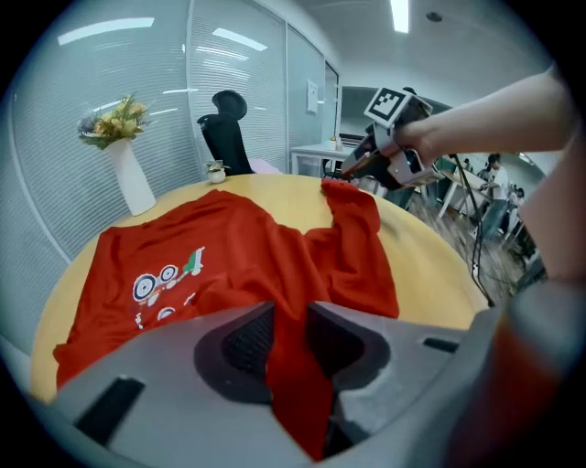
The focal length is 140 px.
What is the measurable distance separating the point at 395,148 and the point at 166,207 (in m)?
0.541

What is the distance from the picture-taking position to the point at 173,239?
195 mm

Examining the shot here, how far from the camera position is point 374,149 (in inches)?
7.33

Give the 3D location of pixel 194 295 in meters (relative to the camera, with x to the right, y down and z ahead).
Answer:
(-0.104, 0.068, 0.127)

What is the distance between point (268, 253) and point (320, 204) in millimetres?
186

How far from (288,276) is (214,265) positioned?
0.098m

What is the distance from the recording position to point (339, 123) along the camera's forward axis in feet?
8.384

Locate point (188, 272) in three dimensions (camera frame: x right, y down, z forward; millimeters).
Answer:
(-130, 50, 151)

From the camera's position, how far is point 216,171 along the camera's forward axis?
430 mm

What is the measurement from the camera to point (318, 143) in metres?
2.154

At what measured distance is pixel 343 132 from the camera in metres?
2.773

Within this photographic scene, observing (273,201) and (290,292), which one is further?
(273,201)

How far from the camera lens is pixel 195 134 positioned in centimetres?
70.4

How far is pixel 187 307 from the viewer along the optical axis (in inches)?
4.52

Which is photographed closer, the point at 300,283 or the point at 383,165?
the point at 300,283

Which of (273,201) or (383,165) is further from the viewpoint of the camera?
(273,201)

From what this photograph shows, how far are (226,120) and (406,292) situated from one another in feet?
2.532

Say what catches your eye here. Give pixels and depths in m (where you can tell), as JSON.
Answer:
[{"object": "black office chair", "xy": [224, 129], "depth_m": 0.511}, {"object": "red cloth", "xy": [293, 366]}]
